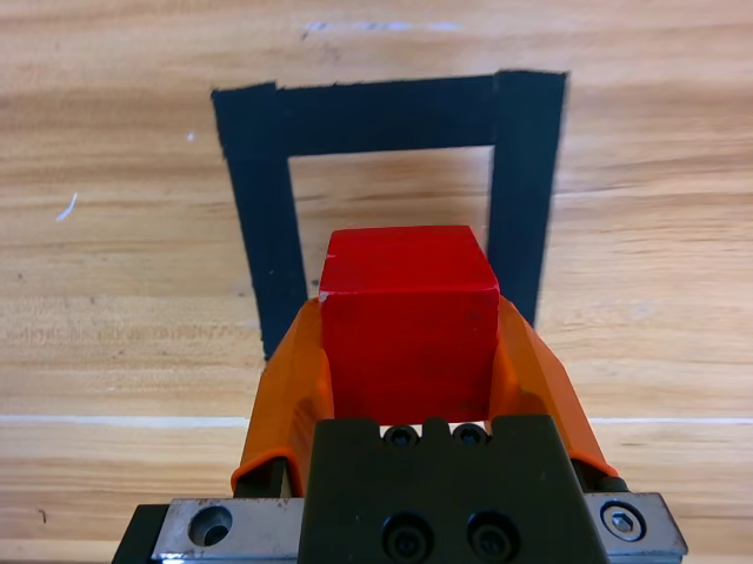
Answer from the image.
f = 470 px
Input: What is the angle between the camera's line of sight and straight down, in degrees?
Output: 28°.
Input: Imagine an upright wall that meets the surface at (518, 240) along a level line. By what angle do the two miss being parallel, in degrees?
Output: 90°.
